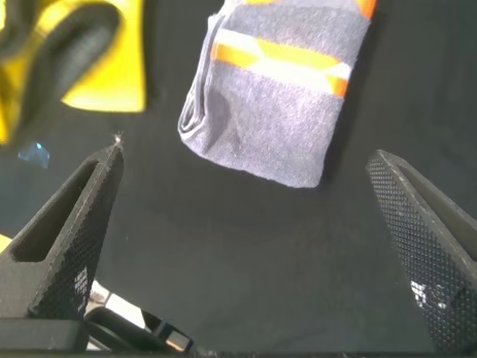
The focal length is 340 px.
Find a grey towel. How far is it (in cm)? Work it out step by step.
Location: (258, 120)
Edge pixels: (202, 48), (344, 92)
Apparent span = √((344 - 202)² + (92 - 48)²) = 149 px
Actual span ≈ 15.6 cm
Distance from the camera = focal length × actual span / apparent span = 340 × 15.6 / 149 = 35.6 cm
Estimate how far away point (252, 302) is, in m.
0.41
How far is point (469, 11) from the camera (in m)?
0.33
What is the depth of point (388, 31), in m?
0.35
